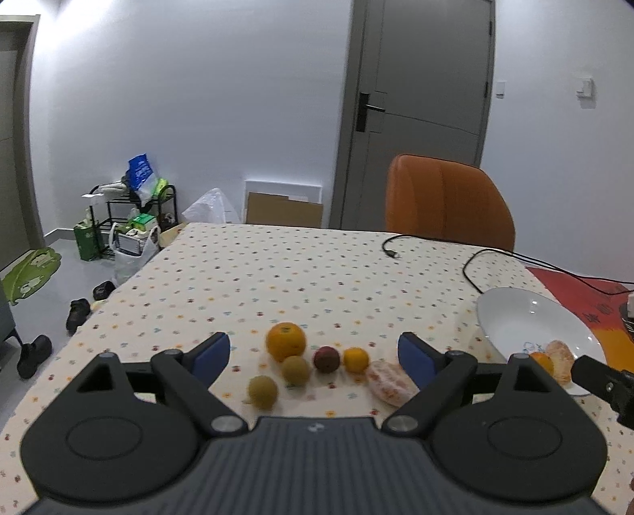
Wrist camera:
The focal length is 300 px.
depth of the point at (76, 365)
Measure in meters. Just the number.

0.22

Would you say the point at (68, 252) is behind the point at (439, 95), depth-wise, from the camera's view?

yep

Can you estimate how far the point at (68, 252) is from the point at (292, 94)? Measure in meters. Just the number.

2.09

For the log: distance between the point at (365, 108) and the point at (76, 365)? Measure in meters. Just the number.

1.71

